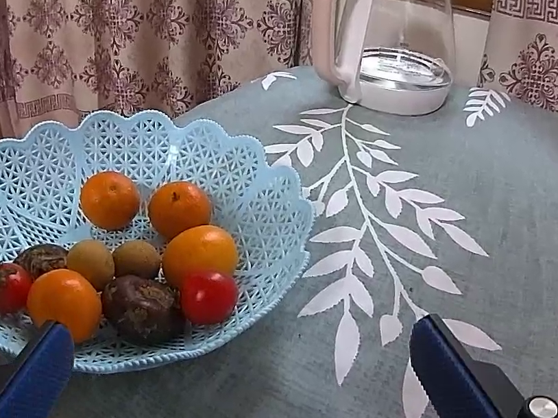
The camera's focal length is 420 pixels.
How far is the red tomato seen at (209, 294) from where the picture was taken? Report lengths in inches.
7.7 inches.
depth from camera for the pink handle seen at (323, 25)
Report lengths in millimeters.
Estimated at 407 millimeters.
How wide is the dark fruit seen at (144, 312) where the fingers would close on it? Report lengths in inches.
1.5 inches
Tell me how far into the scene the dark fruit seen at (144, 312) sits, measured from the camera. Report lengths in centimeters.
Estimated at 19.0 centimeters.
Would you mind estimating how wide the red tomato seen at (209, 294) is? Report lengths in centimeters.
Somewhere near 2.7 centimeters.
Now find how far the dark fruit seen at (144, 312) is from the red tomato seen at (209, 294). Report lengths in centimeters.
~3.2 centimeters
